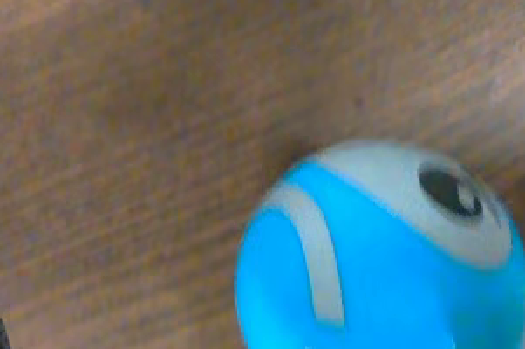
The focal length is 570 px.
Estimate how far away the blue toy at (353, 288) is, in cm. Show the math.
Actual size ≈ 5.2 cm
Edges: (238, 265), (523, 322)
Size in the image = sqrt((523 - 238)^2 + (322 - 265)^2) = 291 px
Distance = focal length * actual size / size in the image = 570 * 5.2 / 291 = 10.2 cm
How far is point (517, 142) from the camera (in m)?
0.16
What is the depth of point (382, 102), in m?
0.15
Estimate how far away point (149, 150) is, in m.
0.14
